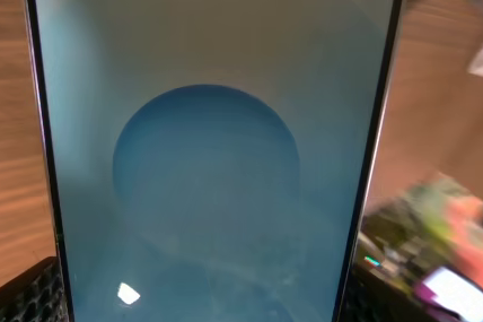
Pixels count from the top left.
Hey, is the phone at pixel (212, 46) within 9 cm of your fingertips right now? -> yes
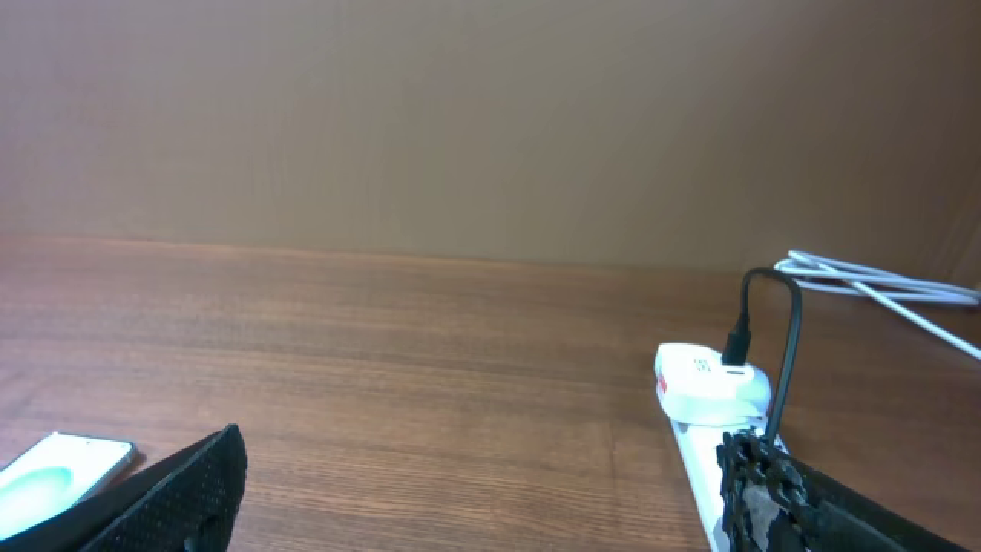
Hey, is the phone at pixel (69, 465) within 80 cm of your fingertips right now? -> yes
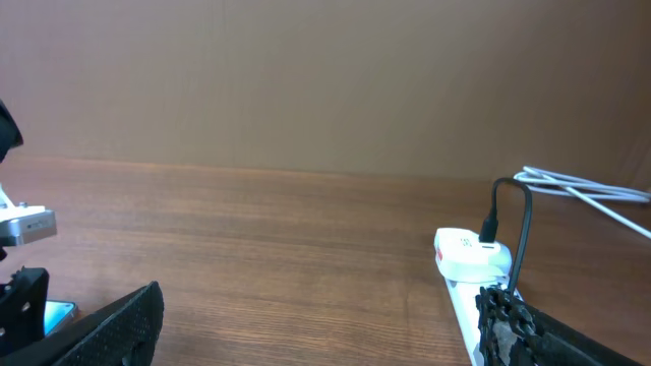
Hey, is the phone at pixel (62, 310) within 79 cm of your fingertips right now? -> yes
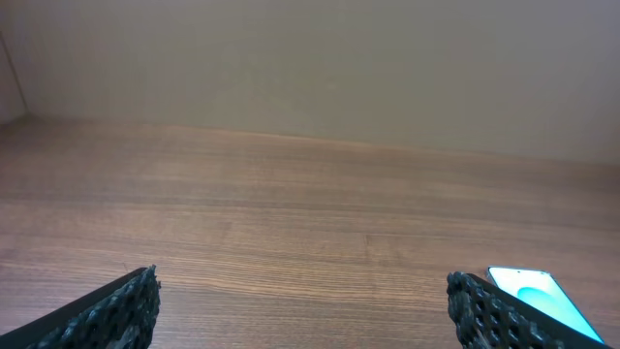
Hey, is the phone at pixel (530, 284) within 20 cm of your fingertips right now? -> no
